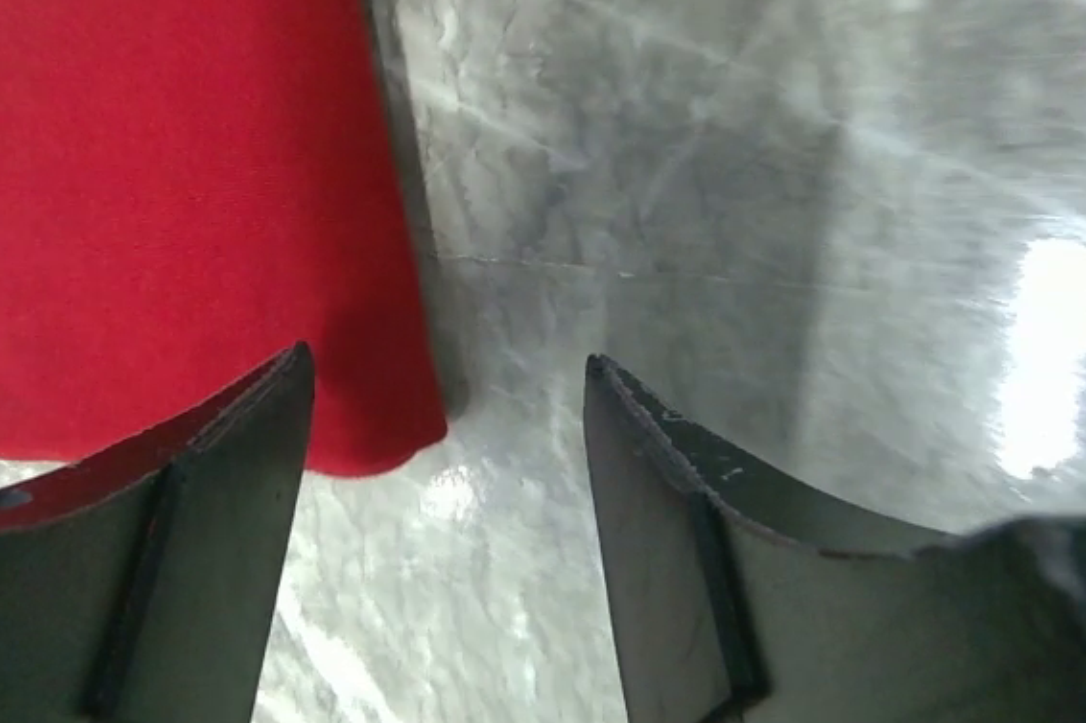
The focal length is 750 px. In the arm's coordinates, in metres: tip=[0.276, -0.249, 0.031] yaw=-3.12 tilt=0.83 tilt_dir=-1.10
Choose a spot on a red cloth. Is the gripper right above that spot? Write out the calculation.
Red cloth: at (131, 190)
Going straight down, the gripper lands at: (488, 349)
Offset right in the picture ≈ -0.092 m
Offset up in the picture ≈ 0.033 m
Picture right, in the arm's axes = (cos(yaw), sin(yaw)) = (cos(-3.12), sin(-3.12)) = (-1.000, -0.022)
Picture up, in the arm's axes = (-sin(yaw), cos(yaw)) = (0.022, -1.000)
Move = offset right · picture right + offset up · picture up = -0.092 · (-1.000, -0.022) + 0.033 · (0.022, -1.000) = (0.093, -0.031) m
Goal = tip + move = (0.276, -0.249) + (0.093, -0.031) = (0.369, -0.280) m
Distance to move = √(0.093² + (-0.031)²) = 0.098 m
Lined up (within 0.02 m)? 0.098 ≥ 0.02, so no
